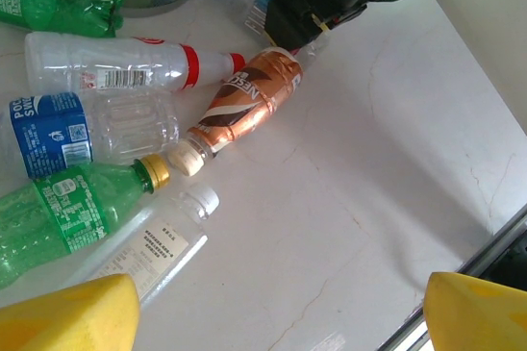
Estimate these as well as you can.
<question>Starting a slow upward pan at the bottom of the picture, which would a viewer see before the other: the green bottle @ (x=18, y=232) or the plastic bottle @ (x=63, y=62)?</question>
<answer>the green bottle</answer>
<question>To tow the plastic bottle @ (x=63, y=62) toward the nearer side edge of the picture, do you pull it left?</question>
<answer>yes</answer>
